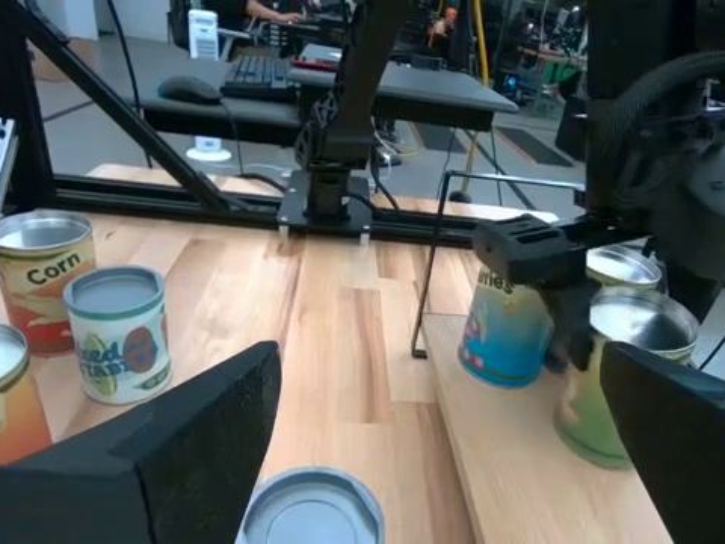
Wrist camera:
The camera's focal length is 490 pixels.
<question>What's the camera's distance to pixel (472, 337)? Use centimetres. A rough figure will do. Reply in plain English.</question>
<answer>From the lens, pixel (472, 337) is about 38 centimetres away.</answer>
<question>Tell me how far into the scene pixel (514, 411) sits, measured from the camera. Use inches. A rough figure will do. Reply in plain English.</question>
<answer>From the viewpoint of this photo, pixel (514, 411) is 14 inches away.</answer>
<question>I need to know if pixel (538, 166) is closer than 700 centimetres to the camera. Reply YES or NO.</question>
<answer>YES</answer>
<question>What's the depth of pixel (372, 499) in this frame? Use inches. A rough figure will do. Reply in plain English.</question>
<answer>The estimated depth of pixel (372, 499) from the camera is 9 inches.</answer>
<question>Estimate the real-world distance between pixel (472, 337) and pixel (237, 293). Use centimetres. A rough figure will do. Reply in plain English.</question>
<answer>Measured point to point, pixel (472, 337) and pixel (237, 293) are 26 centimetres apart.</answer>
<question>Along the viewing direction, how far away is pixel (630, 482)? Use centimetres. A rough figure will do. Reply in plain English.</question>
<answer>Relative to the camera, pixel (630, 482) sits at a depth of 30 centimetres.</answer>
